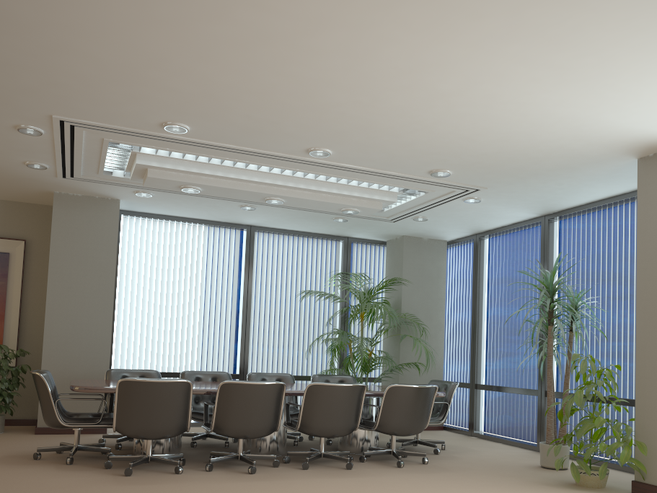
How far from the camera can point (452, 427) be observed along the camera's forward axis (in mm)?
9684

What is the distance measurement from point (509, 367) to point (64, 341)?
5945 millimetres

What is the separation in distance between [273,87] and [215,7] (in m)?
1.07

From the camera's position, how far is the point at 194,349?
30.6ft

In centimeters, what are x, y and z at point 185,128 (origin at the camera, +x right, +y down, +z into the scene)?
(-123, -101, 565)

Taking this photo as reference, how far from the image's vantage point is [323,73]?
4.50 meters

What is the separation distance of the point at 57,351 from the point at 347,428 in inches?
159

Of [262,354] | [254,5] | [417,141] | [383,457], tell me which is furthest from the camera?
[262,354]

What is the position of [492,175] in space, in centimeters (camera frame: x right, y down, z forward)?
(170, -73, 667)

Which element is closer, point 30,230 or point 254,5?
point 254,5

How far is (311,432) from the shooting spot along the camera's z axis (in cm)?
608

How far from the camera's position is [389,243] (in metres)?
10.5

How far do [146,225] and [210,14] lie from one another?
6.00m

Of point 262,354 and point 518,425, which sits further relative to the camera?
point 262,354

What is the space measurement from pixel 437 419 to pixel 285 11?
5.21 meters

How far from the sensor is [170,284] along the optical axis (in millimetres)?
9351

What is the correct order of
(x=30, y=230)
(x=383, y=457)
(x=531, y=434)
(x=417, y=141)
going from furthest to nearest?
(x=30, y=230) > (x=531, y=434) > (x=383, y=457) > (x=417, y=141)

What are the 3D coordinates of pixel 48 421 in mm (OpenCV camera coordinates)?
(-2662, 1665, 5971)

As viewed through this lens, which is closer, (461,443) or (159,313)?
(461,443)

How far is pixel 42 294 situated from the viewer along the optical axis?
8847 millimetres

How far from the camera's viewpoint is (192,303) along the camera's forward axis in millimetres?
9439

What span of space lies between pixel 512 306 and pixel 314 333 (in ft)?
10.2

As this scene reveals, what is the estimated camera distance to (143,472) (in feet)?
18.4
